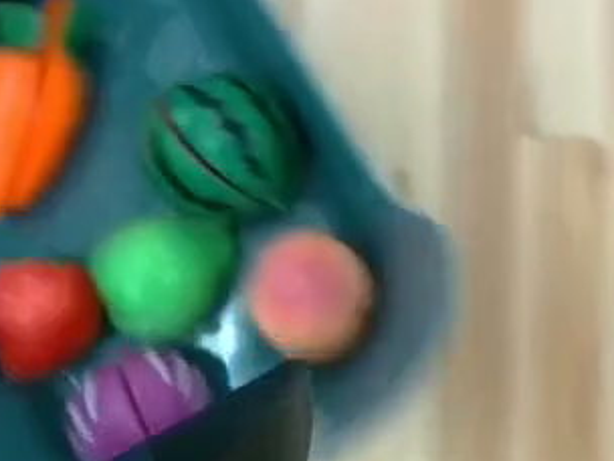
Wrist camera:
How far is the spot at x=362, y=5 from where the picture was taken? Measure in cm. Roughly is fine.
33
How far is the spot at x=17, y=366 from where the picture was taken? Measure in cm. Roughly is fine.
28
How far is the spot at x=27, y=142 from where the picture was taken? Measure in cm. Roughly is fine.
30
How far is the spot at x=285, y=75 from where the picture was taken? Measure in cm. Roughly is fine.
27
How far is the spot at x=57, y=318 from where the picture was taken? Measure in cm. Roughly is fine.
28
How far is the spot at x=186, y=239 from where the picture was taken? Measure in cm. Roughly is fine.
27
